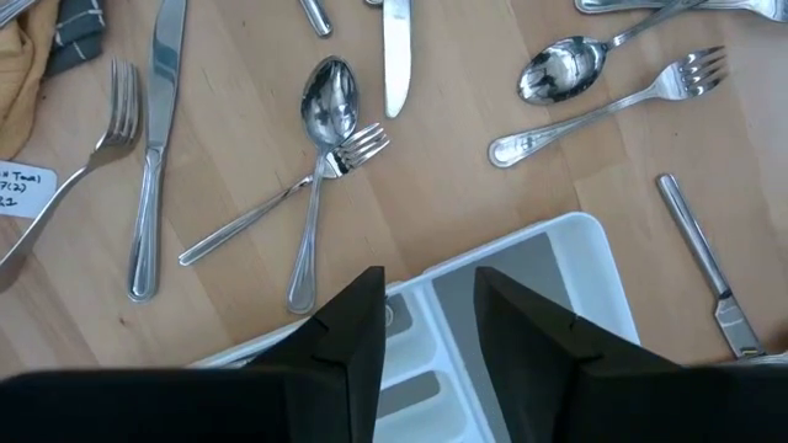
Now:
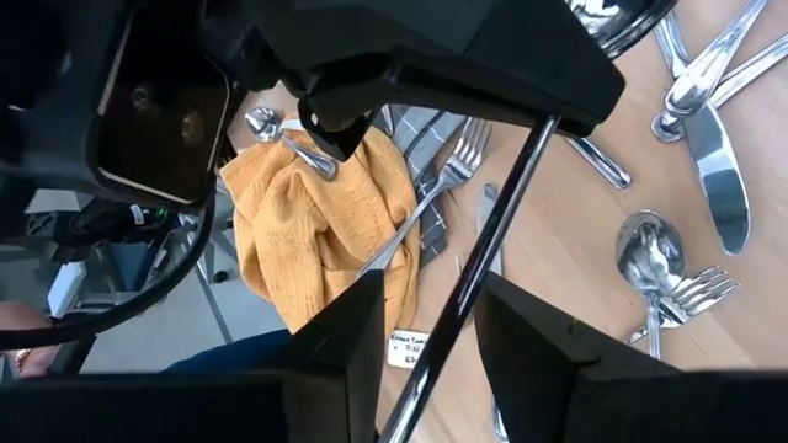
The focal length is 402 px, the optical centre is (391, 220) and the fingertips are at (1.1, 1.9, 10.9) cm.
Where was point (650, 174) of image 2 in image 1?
[349, 30]
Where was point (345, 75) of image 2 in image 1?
out of view
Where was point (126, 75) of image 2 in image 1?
out of view
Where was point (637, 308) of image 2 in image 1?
[307, 157]
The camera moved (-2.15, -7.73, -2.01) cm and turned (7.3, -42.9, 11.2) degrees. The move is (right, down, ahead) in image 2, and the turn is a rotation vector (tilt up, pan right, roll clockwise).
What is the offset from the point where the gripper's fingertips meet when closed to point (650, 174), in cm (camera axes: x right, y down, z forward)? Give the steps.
Same point in image 1: (349, 30)
Lens distortion: small
Corrected for the turn = (349, 30) rotated by (-7.3, 42.9, -11.2) degrees = (641, 41)
Disparity in y = 41 − 174 = -133 px
Pixels from centre = 41 − 220 = -179 px
Depth = (focal length × move down − pixels from centre × move ahead) ÷ disparity = (402 × (-7.73) − (-179) × (-2.01)) ÷ (-133) = (-3107.46 − 359.79) ÷ (-133) = -3467.25 ÷ (-133) = 26.1 cm
Right of the camera ≈ 17.1 cm
Down from the camera ≈ -3.0 cm
From the fingertips = (right, down, depth) − fingertips = (17.1, -3.0, 26.1) − (1.1, 1.9, 10.9) = (16.0, -4.9, 15.2) cm
Between the fingers? no
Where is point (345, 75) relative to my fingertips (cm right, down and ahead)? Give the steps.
Same point in image 1: out of view, so can't triangulate
Depth by eye ≈ 11.4 cm
Right of the camera = (x − centre x) × depth ÷ focal length = (345 − 391) × 11.4 ÷ 402 = -1.3 cm
Down from the camera = (y − centre y) × depth ÷ focal length = (75 − 220) × 11.4 ÷ 402 = -4.1 cm
From the fingertips = (right, down, depth) − fingertips = (-1.3, -4.1, 11.4) − (1.1, 1.9, 10.9) = (-2.4, -6.0, 0.5) cm
Between the fingers? no
